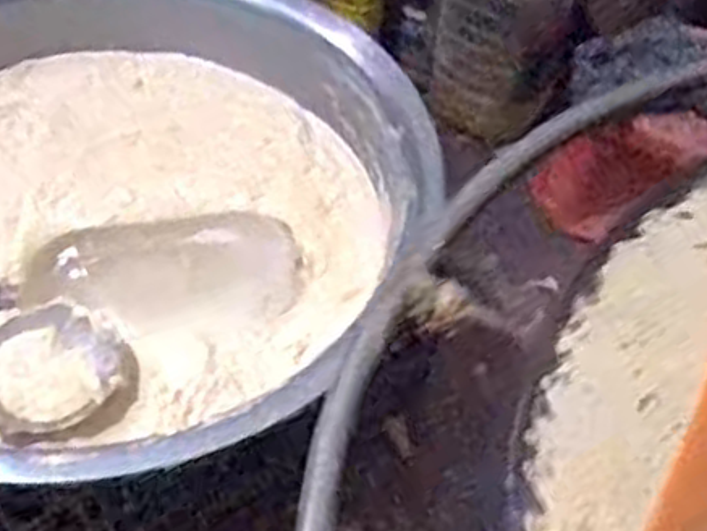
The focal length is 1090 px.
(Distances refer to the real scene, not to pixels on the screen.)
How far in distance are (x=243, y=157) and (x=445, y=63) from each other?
52.2cm

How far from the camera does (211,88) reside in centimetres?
99.7

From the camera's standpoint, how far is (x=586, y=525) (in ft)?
1.630

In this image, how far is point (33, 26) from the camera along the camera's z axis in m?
1.001

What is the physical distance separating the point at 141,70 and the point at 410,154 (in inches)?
11.70

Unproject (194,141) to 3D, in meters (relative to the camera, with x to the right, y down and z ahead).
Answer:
(-0.140, -0.109, 0.948)

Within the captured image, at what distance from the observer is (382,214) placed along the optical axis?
2.911 ft

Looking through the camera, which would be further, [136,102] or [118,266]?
[136,102]

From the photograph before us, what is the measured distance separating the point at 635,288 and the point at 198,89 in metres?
0.532

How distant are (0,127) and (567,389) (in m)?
0.602

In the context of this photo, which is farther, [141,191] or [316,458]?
[141,191]

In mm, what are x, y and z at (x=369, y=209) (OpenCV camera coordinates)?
(13, -47, 921)

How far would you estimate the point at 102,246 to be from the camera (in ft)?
2.754

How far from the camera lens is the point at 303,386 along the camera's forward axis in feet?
2.271

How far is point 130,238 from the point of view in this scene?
846 mm

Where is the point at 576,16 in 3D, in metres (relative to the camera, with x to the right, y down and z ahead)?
(0.270, -0.302, 1.332)

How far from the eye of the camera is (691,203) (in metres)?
0.628

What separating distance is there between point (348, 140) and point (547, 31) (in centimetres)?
49.2

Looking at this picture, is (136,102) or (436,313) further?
(136,102)

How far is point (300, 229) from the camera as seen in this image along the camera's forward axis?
2.915ft

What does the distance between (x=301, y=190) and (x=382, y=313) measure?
1.098ft

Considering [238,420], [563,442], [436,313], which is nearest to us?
[563,442]

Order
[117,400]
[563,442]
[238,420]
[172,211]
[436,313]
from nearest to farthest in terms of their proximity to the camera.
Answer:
[563,442]
[436,313]
[238,420]
[117,400]
[172,211]
